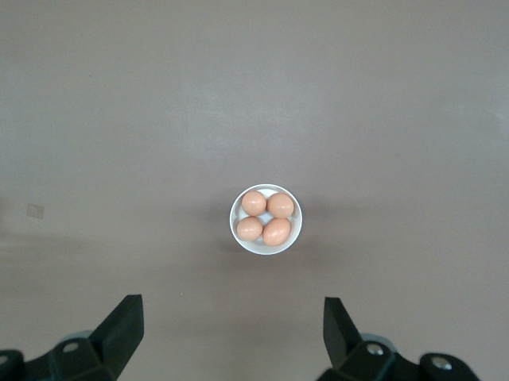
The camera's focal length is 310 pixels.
Would a sleeve tailored to the brown egg @ 276,232 be too loose on the bowl @ 257,246?
no
Answer false or true: the bowl @ 257,246 would be the shorter one if set beside the brown egg @ 276,232.
false
